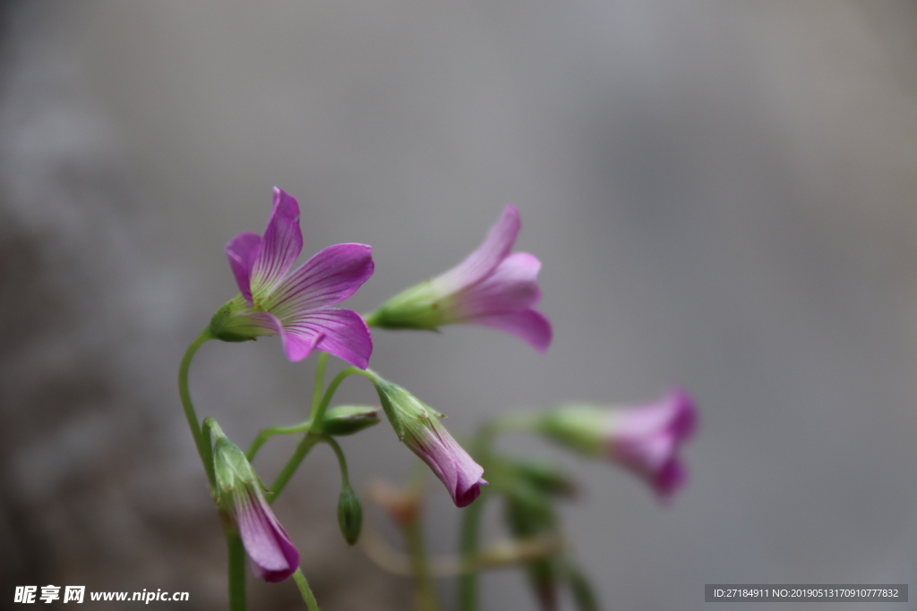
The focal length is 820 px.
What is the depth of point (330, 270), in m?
0.069
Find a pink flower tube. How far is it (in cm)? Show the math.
Position in the image: (478, 292)
Edges: (366, 318), (536, 276)
Size in the image = √((536 − 366)² + (318 − 276)²) = 175 px
True size ≈ 1.8 cm
Distance from the camera = focal length × true size ÷ size in the image = 820 × 1.8 ÷ 175 = 8.4 cm
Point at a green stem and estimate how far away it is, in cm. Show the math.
Position in the image: (191, 406)
Edges: (189, 345), (211, 485)
Size in the image = √((211 − 189)² + (485 − 345)²) = 142 px
True size ≈ 1.2 cm
Distance from the camera = focal length × true size ÷ size in the image = 820 × 1.2 ÷ 142 = 6.9 cm
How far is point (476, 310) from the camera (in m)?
0.083
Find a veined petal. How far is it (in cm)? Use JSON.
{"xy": [278, 242], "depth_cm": 6.9}
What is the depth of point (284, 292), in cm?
7.2
